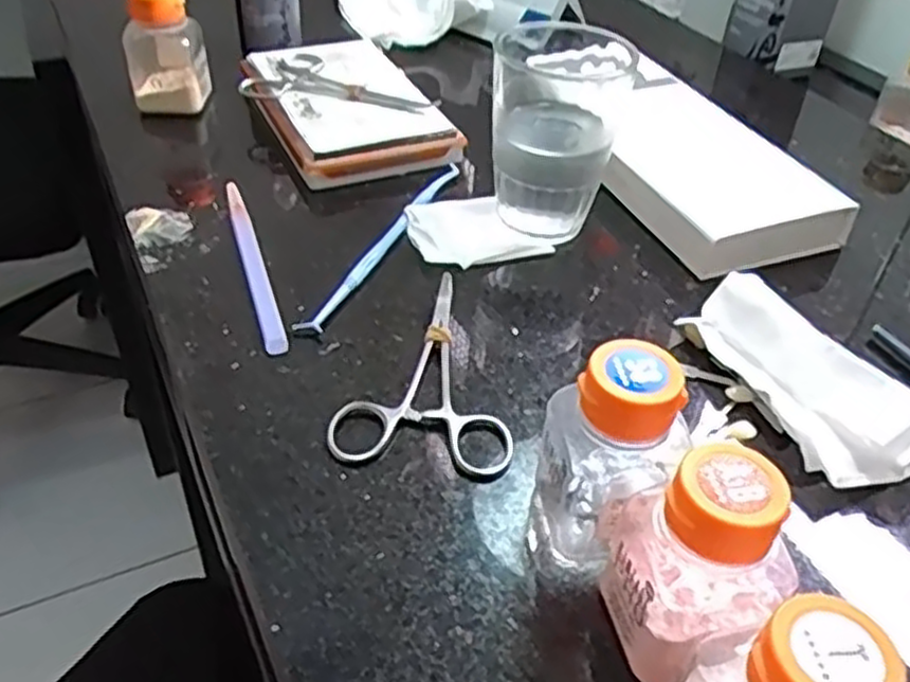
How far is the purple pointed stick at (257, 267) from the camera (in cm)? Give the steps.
Edge pixels: (232, 180), (279, 355)
Actual span ≈ 8.8 cm
Span in pixels = √((279 - 232)² + (355 - 180)²) = 181 px
Focal length ≈ 800 px
Distance = focal length × actual span / span in pixels = 800 × 8.8 / 181 = 38.9 cm
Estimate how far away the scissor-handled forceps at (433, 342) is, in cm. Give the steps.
Edge pixels: (452, 276), (453, 463)
Actual span ≈ 7.9 cm
Span in pixels = √((453 - 452)² + (463 - 276)²) = 187 px
Distance = focal length × actual span / span in pixels = 800 × 7.9 / 187 = 33.8 cm
